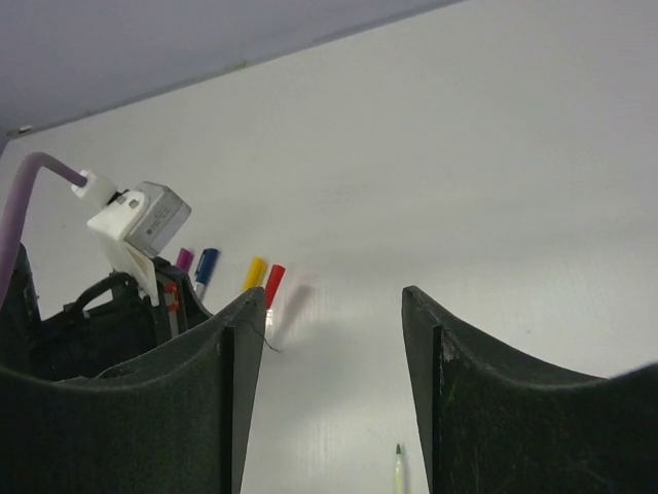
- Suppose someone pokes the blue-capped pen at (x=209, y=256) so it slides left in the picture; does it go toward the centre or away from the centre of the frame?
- Away from the centre
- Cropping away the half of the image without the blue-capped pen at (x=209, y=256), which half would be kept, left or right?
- Left
